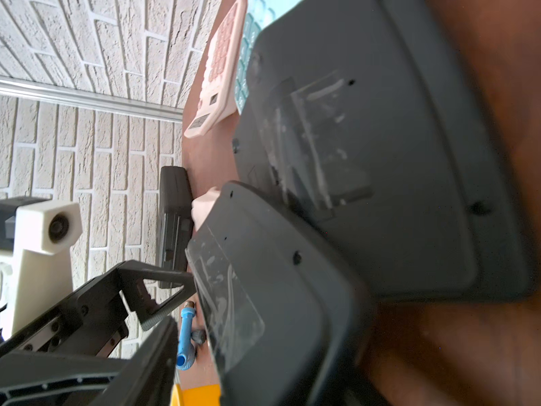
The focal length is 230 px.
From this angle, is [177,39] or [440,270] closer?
[440,270]

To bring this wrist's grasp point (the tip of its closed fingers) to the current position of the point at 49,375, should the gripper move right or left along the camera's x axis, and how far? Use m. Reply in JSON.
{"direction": "left", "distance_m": 0.104}

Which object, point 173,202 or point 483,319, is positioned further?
point 173,202

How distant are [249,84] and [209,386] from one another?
10.59 inches

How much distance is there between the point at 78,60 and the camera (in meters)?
0.472

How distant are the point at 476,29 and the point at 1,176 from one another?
2.911 feet

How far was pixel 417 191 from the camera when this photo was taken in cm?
7.1

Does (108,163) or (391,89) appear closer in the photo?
(391,89)

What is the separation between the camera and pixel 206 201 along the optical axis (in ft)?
0.624

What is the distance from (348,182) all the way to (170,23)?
1.617 ft

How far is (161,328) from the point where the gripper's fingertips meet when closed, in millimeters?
32

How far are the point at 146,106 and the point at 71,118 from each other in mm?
213

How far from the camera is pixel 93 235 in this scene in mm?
599

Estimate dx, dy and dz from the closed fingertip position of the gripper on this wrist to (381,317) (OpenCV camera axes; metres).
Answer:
(0.058, -0.005, 0.008)

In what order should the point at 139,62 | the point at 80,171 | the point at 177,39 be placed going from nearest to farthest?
the point at 177,39, the point at 139,62, the point at 80,171

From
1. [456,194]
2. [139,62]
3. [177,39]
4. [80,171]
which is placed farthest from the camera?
[80,171]

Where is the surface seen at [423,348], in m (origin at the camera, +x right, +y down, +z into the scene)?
(0.053, 0.048, 0.090)

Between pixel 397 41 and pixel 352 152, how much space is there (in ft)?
0.108

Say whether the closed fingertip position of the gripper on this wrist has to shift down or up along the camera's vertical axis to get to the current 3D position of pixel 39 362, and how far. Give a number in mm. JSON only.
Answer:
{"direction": "down", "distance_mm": 35}

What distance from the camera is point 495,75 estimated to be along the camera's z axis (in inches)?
2.90

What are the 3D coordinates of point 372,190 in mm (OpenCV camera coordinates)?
(31, -4, 76)

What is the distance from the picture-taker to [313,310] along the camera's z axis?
0.068 meters

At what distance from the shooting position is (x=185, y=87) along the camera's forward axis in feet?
1.984

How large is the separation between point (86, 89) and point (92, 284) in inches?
25.18

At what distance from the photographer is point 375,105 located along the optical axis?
76 mm

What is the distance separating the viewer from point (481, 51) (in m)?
0.076

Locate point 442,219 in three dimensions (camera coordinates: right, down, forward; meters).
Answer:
(0.045, 0.004, 0.068)
